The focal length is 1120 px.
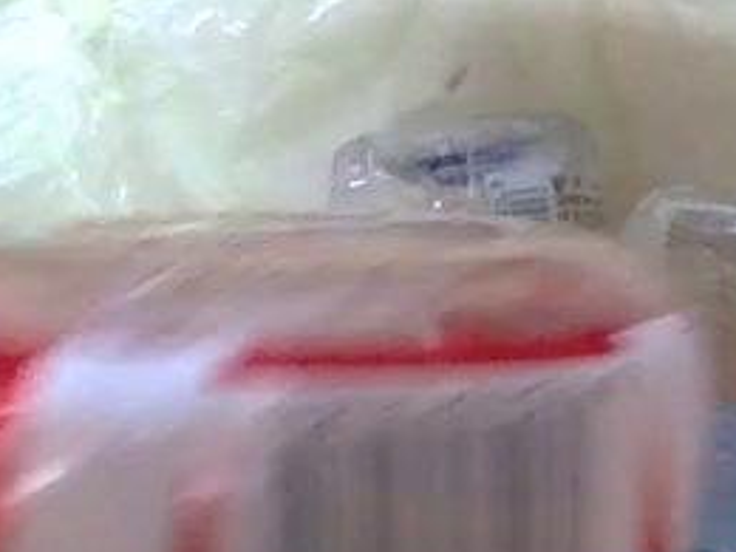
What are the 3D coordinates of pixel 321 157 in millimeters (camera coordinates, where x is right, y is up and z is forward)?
(-9, 24, 234)

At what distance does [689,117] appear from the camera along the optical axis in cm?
18.9

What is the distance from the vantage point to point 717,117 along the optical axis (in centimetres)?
18.4

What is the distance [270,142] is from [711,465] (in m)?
0.136

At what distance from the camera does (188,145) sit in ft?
0.751

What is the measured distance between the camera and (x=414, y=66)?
21.5 centimetres

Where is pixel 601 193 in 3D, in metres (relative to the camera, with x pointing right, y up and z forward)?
(0.043, 0.015, 0.207)

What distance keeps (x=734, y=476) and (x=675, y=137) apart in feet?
0.303

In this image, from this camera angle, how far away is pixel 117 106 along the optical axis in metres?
0.219

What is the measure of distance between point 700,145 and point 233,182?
97mm

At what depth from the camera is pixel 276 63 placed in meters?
0.214

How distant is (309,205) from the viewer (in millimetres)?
243

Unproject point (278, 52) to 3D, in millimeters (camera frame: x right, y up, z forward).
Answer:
(-16, 41, 212)

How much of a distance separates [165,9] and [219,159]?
38 millimetres

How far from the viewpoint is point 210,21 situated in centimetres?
20.6

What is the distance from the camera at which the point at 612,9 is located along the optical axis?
0.186 metres
